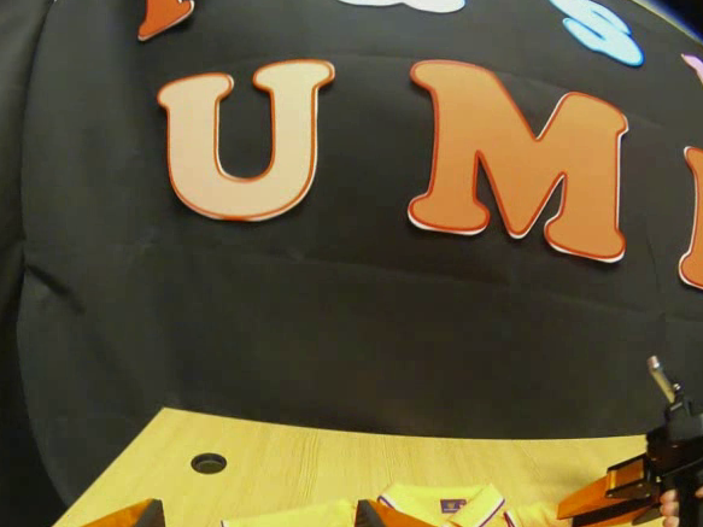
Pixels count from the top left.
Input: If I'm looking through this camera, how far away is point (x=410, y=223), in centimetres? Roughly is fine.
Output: 59 centimeters
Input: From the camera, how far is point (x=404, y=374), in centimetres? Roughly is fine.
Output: 64 centimeters
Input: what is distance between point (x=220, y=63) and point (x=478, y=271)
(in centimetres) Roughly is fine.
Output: 58 centimeters
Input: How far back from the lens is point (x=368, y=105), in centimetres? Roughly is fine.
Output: 56 centimeters
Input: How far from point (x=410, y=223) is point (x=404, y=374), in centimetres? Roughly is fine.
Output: 29 centimeters
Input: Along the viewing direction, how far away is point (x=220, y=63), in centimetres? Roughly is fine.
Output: 58 centimeters
